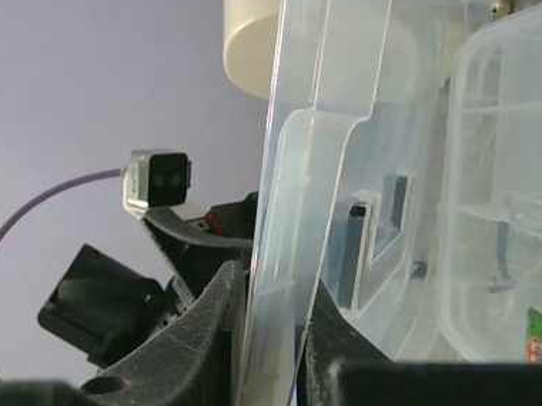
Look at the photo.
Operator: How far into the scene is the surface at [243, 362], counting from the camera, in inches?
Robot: Estimated at 4.4in.
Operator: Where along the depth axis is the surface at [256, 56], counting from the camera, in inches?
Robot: Looks like 20.5in.
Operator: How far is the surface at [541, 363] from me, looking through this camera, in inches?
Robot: About 1.3in.
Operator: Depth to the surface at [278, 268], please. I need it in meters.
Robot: 0.109m, roughly.
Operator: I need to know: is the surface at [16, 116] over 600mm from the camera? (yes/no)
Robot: yes
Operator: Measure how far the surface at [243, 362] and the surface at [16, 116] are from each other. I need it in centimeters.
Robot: About 84.6cm.
